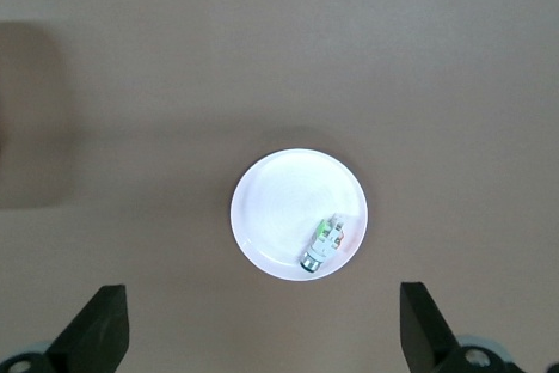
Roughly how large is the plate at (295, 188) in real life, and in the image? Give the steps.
Actual span ≈ 18.4 cm
Edge pixels: (231, 215), (367, 215)
Span in the image = 367 − 231 = 136 px
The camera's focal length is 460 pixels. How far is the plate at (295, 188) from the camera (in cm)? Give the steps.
Depth = focal length × actual span ÷ span in the image = 460 × 18.4 ÷ 136 = 62.2 cm
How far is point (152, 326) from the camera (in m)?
0.665
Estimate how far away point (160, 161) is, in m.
0.634
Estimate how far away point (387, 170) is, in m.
0.629
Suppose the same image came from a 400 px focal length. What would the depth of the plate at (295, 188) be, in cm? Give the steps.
Depth = focal length × actual span ÷ span in the image = 400 × 18.4 ÷ 136 = 54.1 cm
